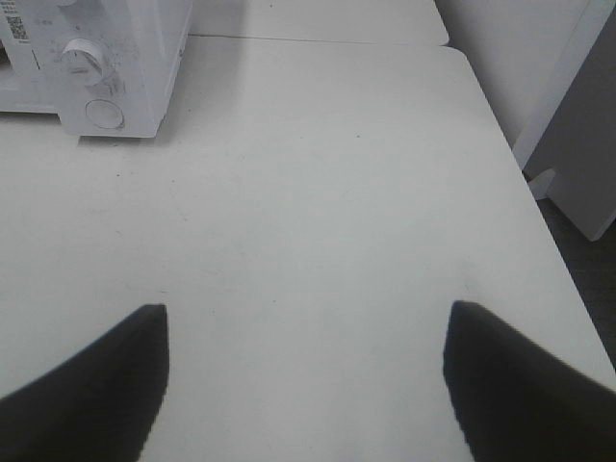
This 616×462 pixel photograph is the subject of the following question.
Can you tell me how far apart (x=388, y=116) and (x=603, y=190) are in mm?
889

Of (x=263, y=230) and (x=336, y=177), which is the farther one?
(x=336, y=177)

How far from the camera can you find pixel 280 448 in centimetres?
32.3

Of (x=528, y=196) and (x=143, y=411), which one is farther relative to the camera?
(x=528, y=196)

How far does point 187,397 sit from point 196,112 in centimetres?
34.3

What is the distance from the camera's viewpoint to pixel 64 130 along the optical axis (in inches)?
19.81

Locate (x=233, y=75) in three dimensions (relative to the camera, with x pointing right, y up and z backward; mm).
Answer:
(-97, 178, -630)

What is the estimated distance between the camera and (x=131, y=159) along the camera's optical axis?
51.1 cm

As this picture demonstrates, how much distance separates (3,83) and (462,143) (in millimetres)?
482

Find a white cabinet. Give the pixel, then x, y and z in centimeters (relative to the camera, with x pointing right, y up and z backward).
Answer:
(577, 126), at (67.7, 21.3, -121.6)

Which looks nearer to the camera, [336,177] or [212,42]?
[336,177]

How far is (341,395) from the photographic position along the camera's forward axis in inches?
13.77

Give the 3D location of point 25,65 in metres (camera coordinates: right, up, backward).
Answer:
(-0.260, 0.134, -0.447)

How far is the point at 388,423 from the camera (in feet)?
1.11

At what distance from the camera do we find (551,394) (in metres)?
0.08

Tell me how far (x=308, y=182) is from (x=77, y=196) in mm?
227

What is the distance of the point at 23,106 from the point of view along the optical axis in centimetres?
48.1

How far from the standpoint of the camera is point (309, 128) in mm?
565
